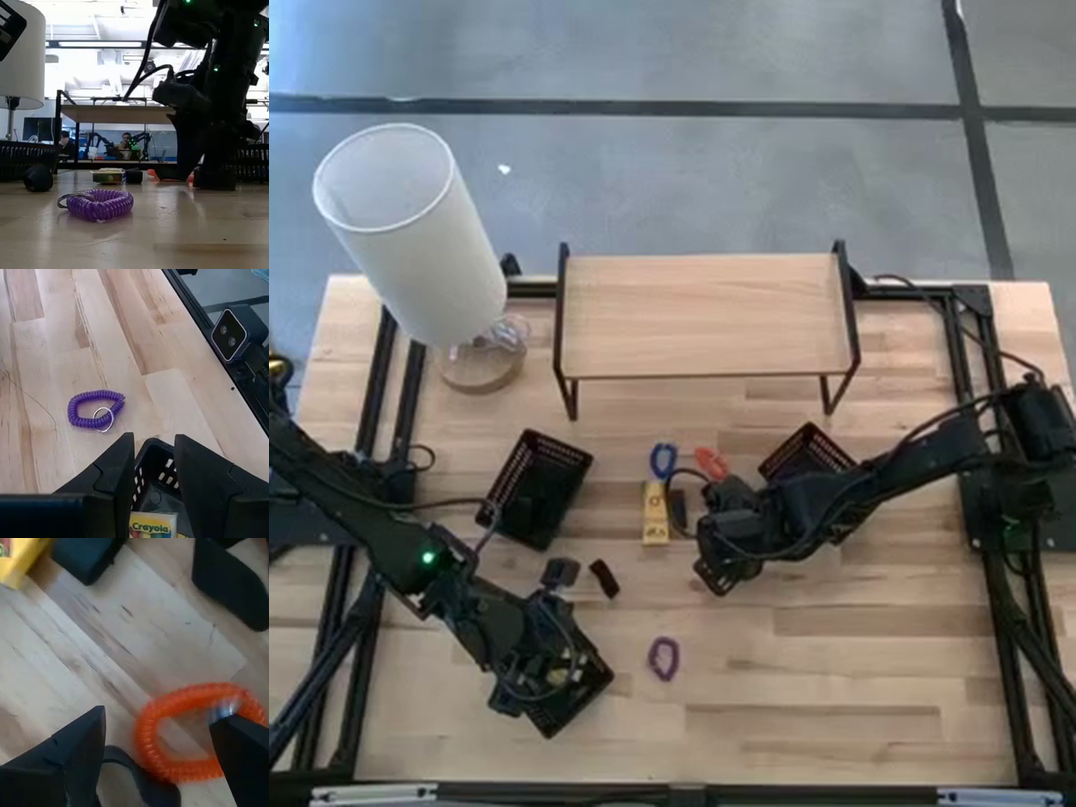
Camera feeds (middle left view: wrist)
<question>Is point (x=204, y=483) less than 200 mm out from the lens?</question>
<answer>Yes</answer>
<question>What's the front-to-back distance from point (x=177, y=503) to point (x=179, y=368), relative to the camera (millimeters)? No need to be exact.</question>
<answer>76 mm</answer>
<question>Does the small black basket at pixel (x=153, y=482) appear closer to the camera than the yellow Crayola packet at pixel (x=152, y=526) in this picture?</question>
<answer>No</answer>
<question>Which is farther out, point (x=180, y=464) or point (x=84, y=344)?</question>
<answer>Point (x=84, y=344)</answer>
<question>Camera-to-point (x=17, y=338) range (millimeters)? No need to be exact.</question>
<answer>285 mm</answer>
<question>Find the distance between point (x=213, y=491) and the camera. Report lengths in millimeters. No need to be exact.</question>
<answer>67 mm</answer>
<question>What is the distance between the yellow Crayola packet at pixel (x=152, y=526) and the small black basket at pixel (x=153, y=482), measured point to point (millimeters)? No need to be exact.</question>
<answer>42 mm</answer>
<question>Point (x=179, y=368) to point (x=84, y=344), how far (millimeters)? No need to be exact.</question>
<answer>115 mm</answer>
